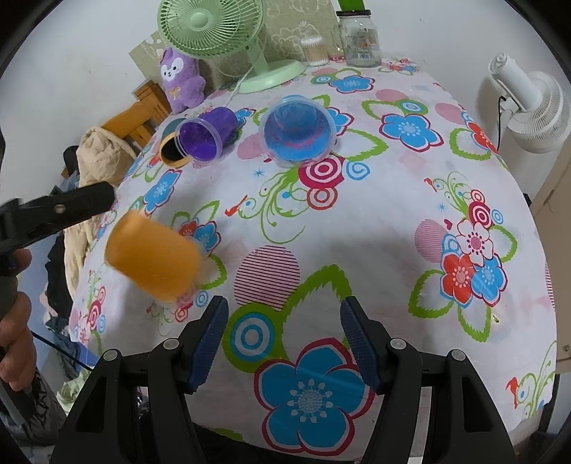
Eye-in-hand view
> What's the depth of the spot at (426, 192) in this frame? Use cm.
Approximately 16.9 cm.
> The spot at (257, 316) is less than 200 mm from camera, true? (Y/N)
Y.
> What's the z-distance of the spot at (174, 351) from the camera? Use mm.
Approximately 66 mm.
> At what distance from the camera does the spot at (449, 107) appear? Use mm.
Approximately 213 mm.
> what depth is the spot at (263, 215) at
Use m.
Approximately 0.215 m.
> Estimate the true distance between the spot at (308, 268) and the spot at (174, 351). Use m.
Approximately 0.125 m.
